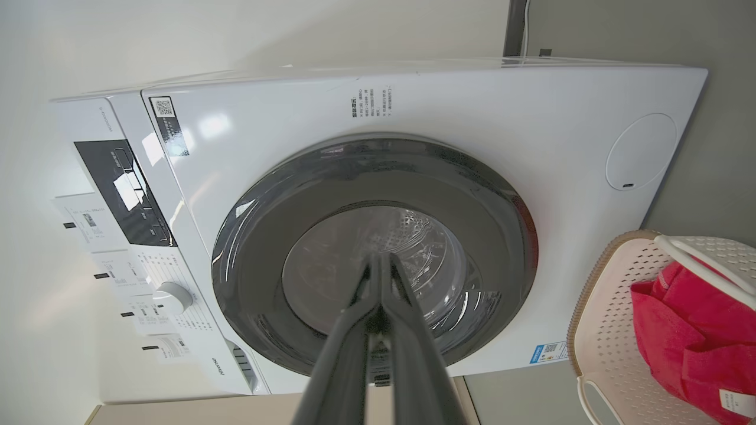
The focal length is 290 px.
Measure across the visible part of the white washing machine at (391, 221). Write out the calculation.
Real size: about 71.0 cm
Opposite edges: (130, 242), (651, 201)
Size in the image = sqrt((651 - 130)^2 + (242 - 201)^2) = 523 px
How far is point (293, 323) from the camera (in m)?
0.461
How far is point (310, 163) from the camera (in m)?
0.289
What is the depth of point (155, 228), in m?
0.374
